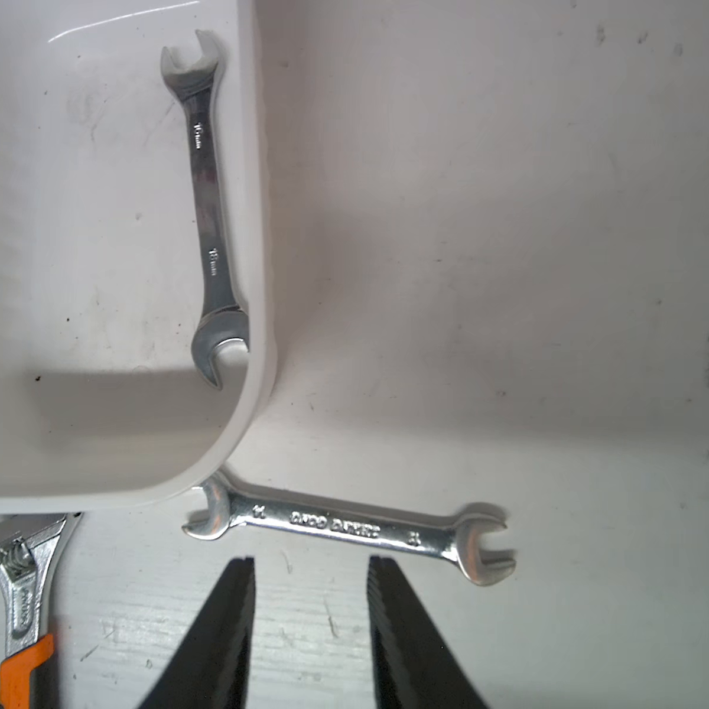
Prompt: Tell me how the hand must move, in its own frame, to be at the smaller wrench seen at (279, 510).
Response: 1.3 cm to the left / 5.6 cm down / 7.1 cm forward

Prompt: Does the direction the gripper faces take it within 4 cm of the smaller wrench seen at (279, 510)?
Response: nope

